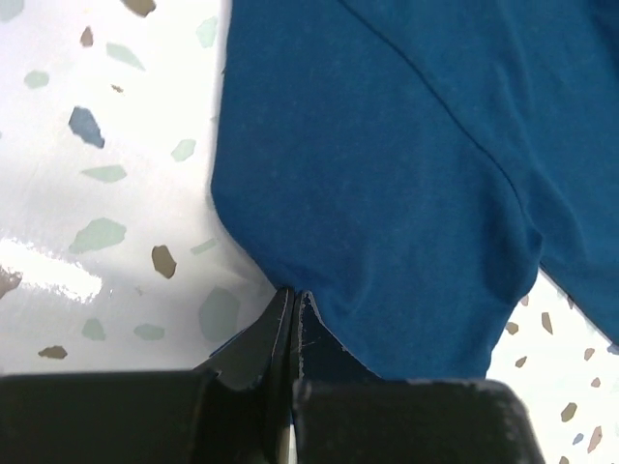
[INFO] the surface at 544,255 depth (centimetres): 22.2
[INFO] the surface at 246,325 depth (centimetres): 16.6
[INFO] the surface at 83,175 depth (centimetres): 14.0
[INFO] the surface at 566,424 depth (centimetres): 25.1
